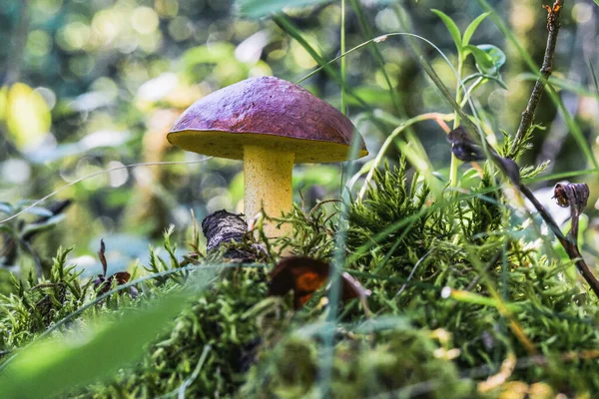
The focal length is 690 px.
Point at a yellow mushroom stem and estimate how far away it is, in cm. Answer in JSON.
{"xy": [268, 186], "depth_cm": 29.3}
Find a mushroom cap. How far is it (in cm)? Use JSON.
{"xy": [265, 123], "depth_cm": 25.8}
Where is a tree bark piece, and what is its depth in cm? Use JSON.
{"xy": [223, 228], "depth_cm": 27.0}
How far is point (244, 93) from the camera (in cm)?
26.8
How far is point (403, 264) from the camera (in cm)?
24.9
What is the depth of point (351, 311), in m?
0.222
